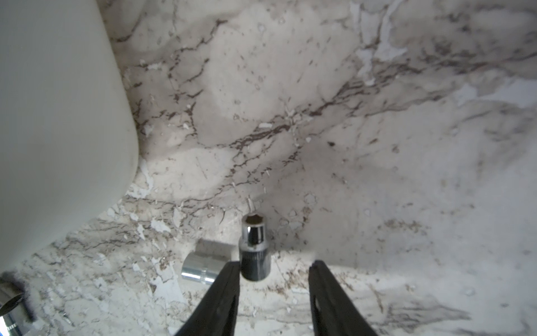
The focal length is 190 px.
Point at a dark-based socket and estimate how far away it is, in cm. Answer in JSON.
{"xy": [255, 252], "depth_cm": 9.5}
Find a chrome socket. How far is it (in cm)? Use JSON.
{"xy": [203, 266], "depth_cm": 10.4}
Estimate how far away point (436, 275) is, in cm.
9.5
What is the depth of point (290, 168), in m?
0.09
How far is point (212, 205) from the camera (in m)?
0.11
